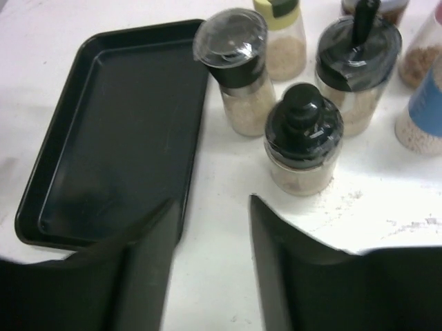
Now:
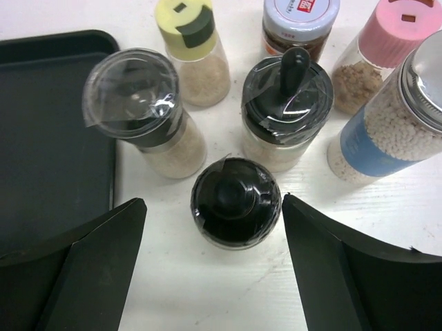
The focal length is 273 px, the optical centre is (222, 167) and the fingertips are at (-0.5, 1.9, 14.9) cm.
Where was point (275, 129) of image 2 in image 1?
[344, 70]
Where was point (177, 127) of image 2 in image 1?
[259, 72]
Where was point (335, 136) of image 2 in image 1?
[405, 107]
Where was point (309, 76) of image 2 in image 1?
[379, 29]
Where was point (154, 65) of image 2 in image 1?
[250, 17]
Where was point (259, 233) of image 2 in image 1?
[321, 149]
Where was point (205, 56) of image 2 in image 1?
[287, 30]
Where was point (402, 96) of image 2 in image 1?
out of view
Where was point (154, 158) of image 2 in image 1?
[234, 107]
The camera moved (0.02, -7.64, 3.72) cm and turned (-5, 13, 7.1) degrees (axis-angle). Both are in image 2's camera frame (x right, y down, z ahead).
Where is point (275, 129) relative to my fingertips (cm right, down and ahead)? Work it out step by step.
In image 1: (344, 70)
Lens distortion: small
Corrected for the turn = (344, 70) rotated by (5, -13, -7.1) degrees = (265, 39)
Disparity in y = 39 - 129 = -90 px
Pixels from centre = 39 - 167 = -128 px
Depth = (focal length × move down - pixels from centre × move ahead) / disparity = (273 × (-7.64) - (-128) × 3.72) / (-90) = (-2085.72 - (-476.16)) / (-90) = -1609.56 / (-90) = 17.9 cm
Right of the camera = (x - centre x) × depth / focal length = (275 - 222) × 17.9 / 273 = 3.5 cm
Down from the camera = (y - centre y) × depth / focal length = (129 - 167) × 17.9 / 273 = -2.5 cm
From the fingertips = (right, down, depth) - fingertips = (3.5, -2.5, 17.9) - (-0.5, 1.9, 14.9) = (4.0, -4.4, 3.0) cm
Between the fingers? no
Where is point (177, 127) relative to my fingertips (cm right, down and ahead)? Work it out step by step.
In image 1: (259, 72)
Lens distortion: small
Corrected for the turn = (259, 72) rotated by (5, -13, -7.1) degrees = (183, 44)
Disparity in y = 44 - 127 = -83 px
Pixels from centre = 44 - 167 = -123 px
Depth = (focal length × move down - pixels from centre × move ahead) / disparity = (273 × (-7.64) - (-123) × 3.72) / (-83) = (-2085.72 - (-457.56)) / (-83) = -1628.16 / (-83) = 19.6 cm
Right of the camera = (x - centre x) × depth / focal length = (177 - 222) × 19.6 / 273 = -3.2 cm
Down from the camera = (y - centre y) × depth / focal length = (127 - 167) × 19.6 / 273 = -2.9 cm
From the fingertips = (right, down, depth) - fingertips = (-3.2, -2.9, 19.6) - (-0.5, 1.9, 14.9) = (-2.7, -4.8, 4.7) cm
Between the fingers? no
